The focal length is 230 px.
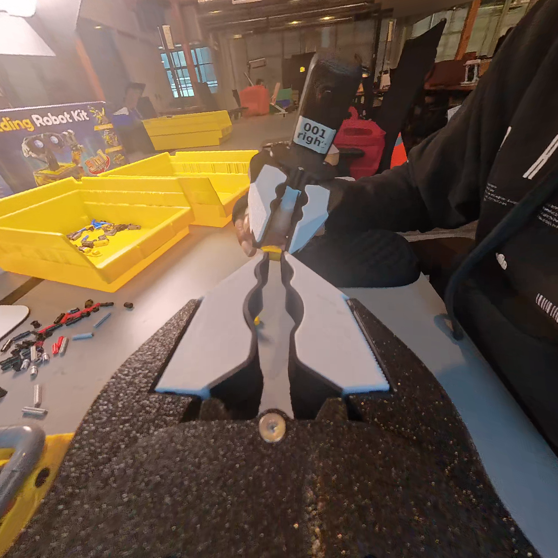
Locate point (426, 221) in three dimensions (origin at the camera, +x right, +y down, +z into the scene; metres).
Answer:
(0.247, -0.097, 0.393)

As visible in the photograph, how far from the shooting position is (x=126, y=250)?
32.9 cm

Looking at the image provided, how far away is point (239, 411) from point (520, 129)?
35.0 cm

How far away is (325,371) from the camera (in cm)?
6.9

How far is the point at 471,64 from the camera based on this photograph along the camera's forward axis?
106.34 inches

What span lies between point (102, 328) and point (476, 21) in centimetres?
745.9

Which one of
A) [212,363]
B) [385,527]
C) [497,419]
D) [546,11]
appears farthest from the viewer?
[546,11]

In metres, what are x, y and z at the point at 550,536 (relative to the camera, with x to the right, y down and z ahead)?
(0.150, 0.143, 0.130)

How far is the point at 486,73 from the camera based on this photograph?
26.2 centimetres

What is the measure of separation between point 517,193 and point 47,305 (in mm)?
564

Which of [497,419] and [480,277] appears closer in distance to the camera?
[497,419]

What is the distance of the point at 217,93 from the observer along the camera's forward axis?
4.335 metres

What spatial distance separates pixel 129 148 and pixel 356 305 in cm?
96.2

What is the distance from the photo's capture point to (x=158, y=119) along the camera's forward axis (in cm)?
87.8

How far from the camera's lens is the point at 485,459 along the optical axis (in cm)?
15.8

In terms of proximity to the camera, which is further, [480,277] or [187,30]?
[187,30]

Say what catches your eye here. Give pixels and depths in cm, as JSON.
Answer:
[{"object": "kit box", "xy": [57, 141], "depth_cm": 48.8}]

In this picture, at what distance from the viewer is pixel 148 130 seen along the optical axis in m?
0.886
